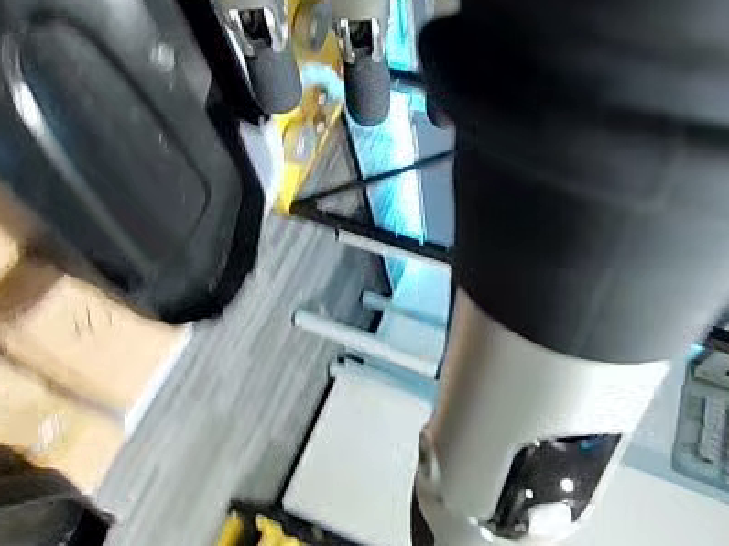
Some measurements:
Tell me how far into the scene the surface at (495, 464) sits, measured from the camera. Report lengths in centimeters.

8.7

Report the depth difference of the surface at (493, 484) with respect to the surface at (478, 109). Report lengths in centimeters.

2.8

From the camera, how far is the surface at (594, 361), in centimeters?

7.2

Straight-line distance, the surface at (627, 391) to the surface at (495, 464), in centimeters?

2.4

Q: distance between the surface at (599, 380) and the surface at (493, 484), in centimeters?

2.8

I'd like the distance from the camera to the surface at (627, 391). Report lengths in centimeters.

7.5

Say the depth of the surface at (599, 380). Report lengths in centimeters.

7.3

